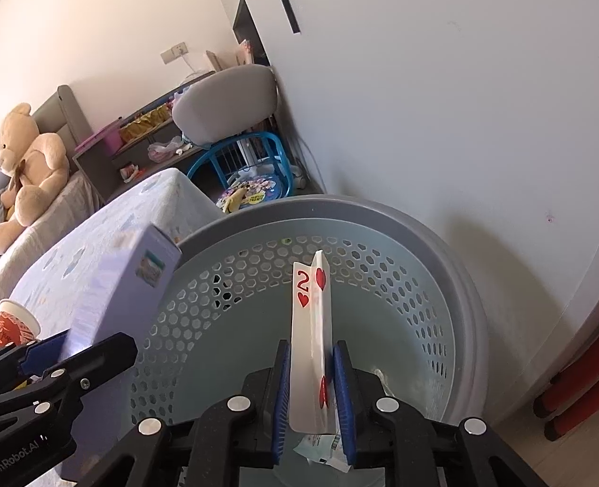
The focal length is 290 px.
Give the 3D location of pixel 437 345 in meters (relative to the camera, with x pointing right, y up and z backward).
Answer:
(0.089, -0.064, -0.165)

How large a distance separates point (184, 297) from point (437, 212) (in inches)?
10.49

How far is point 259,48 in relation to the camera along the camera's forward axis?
1306mm

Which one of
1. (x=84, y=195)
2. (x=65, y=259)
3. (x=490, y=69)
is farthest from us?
(x=84, y=195)

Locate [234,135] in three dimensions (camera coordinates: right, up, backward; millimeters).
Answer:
(-240, 399, -1004)

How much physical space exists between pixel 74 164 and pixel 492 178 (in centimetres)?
201.5

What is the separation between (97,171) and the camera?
123.2 cm

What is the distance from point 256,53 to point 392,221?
1550 millimetres

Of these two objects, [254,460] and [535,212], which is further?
[535,212]

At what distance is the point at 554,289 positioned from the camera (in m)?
0.135

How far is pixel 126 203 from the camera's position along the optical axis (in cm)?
53.3

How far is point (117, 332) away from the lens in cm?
12.1

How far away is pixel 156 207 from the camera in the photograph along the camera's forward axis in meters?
0.427

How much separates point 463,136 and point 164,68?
1.979 meters

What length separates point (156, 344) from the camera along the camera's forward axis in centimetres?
22.5

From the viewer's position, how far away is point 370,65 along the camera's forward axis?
0.274 metres

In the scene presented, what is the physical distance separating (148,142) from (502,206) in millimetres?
1716

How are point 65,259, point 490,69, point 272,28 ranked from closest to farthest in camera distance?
1. point 490,69
2. point 65,259
3. point 272,28

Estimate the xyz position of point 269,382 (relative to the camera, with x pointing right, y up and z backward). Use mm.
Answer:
(-10, -45, -87)

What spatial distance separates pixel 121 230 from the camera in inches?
16.81

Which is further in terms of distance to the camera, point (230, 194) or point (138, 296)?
point (230, 194)

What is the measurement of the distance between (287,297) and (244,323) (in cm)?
5.5

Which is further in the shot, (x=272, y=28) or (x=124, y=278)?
(x=272, y=28)
